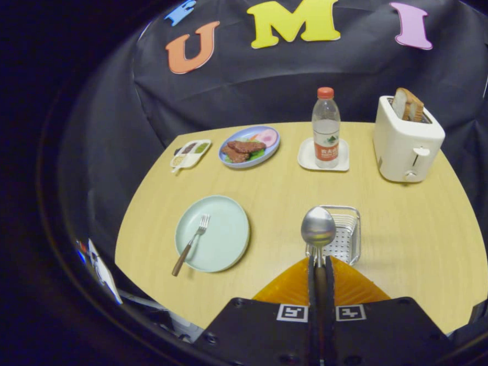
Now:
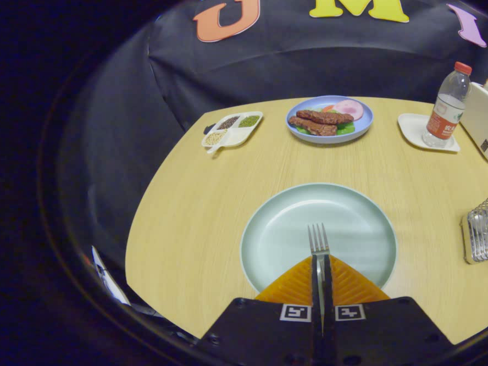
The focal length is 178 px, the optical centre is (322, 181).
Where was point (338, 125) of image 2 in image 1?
[250, 153]
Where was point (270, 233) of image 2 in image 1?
[192, 225]
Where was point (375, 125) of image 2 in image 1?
[279, 151]
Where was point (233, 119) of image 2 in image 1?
[192, 145]
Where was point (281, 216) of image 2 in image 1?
[199, 216]
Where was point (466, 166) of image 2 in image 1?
[351, 184]
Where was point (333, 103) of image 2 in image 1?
[258, 132]
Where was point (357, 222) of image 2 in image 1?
[234, 223]
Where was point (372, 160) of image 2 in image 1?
[264, 181]
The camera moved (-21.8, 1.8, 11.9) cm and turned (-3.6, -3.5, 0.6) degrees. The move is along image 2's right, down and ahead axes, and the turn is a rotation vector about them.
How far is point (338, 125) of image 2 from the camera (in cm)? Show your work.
In image 1: (250, 153)
Lens distortion: too large to triangulate
Depth ≈ 37.3 cm
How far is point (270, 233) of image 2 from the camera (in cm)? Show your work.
In image 1: (192, 225)
Lens distortion: too large to triangulate
Depth ≈ 23.7 cm
